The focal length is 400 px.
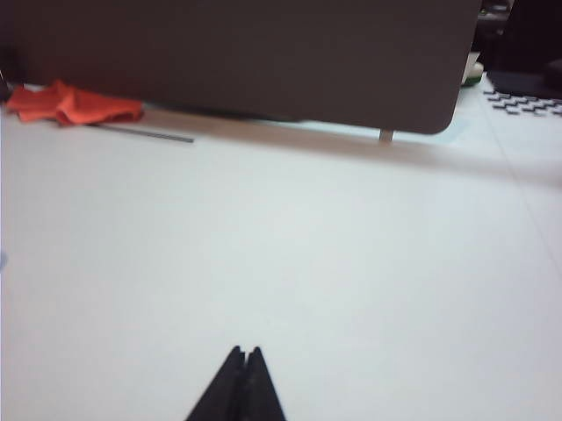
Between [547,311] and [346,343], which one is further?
[547,311]

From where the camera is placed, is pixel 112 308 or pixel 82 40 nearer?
pixel 112 308

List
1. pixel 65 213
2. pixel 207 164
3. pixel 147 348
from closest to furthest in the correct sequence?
pixel 147 348, pixel 65 213, pixel 207 164

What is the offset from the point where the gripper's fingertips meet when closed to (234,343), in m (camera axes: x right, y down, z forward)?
(-0.033, 0.072, 0.228)

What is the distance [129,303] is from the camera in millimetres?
359

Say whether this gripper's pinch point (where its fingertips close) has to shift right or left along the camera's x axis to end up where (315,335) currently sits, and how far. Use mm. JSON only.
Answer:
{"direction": "right", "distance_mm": 34}

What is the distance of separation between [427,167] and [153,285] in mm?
460

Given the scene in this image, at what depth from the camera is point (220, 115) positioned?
82.2 centimetres

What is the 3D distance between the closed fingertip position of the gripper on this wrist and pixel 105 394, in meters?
0.238

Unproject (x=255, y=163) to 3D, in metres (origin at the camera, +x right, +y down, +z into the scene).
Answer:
(-0.049, -0.072, 0.628)

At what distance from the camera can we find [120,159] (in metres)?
0.622

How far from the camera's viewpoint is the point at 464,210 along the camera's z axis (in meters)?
0.526

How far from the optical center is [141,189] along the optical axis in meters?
0.541

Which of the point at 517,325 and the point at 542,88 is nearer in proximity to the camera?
the point at 517,325

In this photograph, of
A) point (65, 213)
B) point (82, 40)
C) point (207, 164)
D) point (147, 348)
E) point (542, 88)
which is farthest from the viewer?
point (542, 88)

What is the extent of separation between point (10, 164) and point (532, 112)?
1039 mm

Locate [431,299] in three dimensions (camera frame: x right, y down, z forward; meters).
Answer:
(0.137, 0.085, 0.378)

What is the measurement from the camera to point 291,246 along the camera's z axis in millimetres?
442

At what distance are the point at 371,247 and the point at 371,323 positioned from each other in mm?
114

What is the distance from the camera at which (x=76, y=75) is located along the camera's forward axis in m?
0.833

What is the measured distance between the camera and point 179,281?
0.385 metres

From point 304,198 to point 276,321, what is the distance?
223 millimetres

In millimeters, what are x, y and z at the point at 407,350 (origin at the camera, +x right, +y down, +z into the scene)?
(99, 115, 325)

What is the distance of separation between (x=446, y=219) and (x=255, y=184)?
0.257m

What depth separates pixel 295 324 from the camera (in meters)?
0.344

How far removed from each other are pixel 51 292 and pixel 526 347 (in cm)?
41.7

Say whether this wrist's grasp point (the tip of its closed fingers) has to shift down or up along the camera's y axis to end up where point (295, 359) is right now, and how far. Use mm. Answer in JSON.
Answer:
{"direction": "down", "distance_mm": 80}
